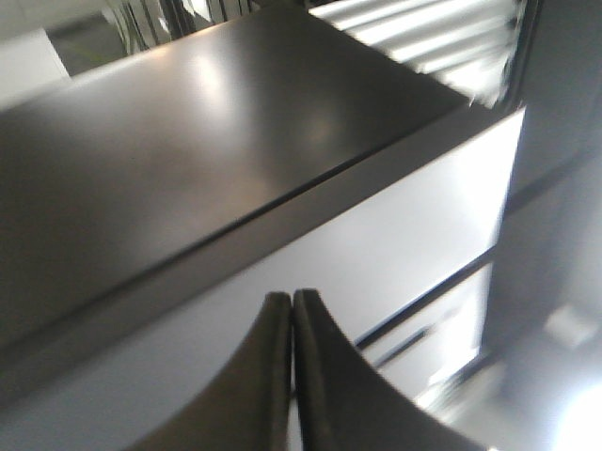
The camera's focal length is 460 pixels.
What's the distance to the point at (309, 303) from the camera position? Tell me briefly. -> It's roughly 10.6 cm from the lens.
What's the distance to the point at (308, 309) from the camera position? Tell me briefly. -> It's roughly 10.2 cm from the lens.
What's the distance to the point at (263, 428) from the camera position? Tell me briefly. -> It's roughly 6.1 cm from the lens.
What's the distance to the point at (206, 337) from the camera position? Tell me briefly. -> It's roughly 64.9 cm from the lens.
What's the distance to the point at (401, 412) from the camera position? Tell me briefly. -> It's roughly 6.5 cm from the lens.
